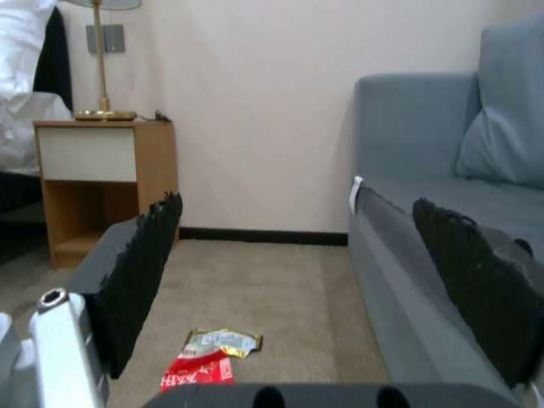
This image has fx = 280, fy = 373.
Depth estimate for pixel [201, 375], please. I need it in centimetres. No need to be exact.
62 centimetres
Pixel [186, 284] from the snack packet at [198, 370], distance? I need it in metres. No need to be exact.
0.43 metres
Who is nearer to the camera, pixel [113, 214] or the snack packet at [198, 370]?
The snack packet at [198, 370]
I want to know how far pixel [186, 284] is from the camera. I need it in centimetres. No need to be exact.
102 centimetres
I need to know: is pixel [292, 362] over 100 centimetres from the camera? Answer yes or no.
No
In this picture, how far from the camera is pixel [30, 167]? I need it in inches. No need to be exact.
41 inches
